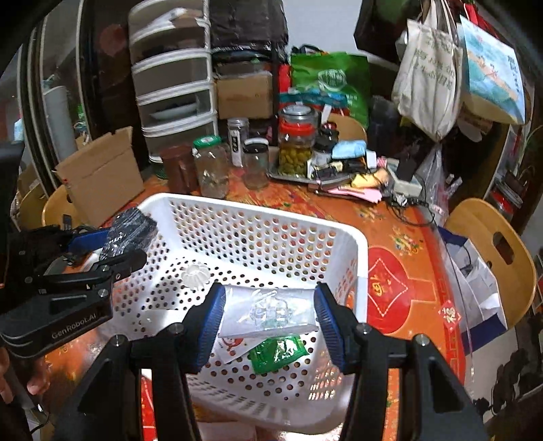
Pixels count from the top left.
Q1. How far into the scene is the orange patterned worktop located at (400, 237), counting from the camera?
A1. about 380 millimetres

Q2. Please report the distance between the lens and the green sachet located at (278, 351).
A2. about 220 millimetres

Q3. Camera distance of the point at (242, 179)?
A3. about 554 millimetres

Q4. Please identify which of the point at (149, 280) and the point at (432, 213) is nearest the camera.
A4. the point at (149, 280)

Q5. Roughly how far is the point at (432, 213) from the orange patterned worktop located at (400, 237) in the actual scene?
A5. about 193 millimetres

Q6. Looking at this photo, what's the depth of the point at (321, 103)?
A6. about 790 millimetres

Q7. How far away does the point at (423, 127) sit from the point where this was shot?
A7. about 472 millimetres

